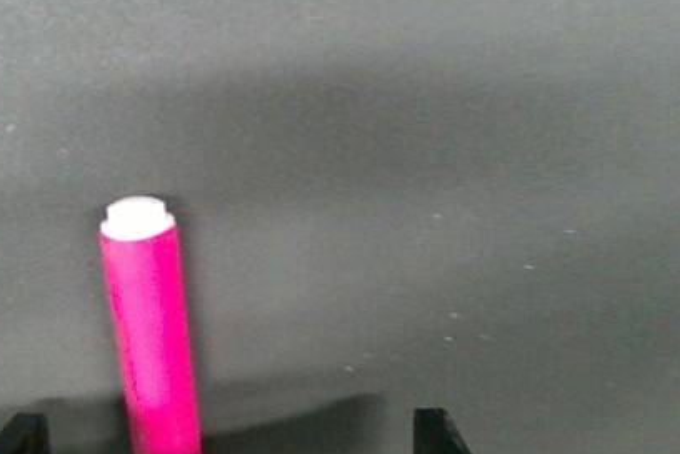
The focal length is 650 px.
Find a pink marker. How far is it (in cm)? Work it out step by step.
Pixel: (139, 232)
Edge pixels: (127, 405), (195, 398)
Apparent size = sqrt((195 - 127)^2 + (405 - 398)^2) = 68 px
True size ≈ 1.5 cm
Depth = focal length * true size / apparent size = 650 * 1.5 / 68 = 14.3 cm
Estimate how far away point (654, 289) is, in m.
0.16
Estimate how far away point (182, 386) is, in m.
0.14
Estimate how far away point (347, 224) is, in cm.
14.5
